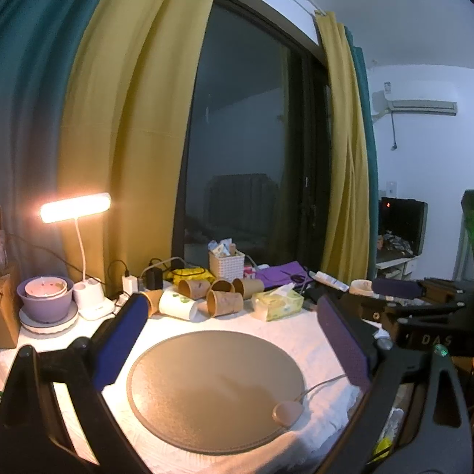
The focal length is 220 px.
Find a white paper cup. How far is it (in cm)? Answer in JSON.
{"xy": [176, 305], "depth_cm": 52.6}
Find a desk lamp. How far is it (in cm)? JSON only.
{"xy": [93, 305], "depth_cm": 49.9}
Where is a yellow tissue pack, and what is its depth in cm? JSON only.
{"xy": [271, 305], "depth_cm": 54.4}
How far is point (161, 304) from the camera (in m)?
0.53
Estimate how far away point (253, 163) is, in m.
1.05
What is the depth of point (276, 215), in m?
1.26
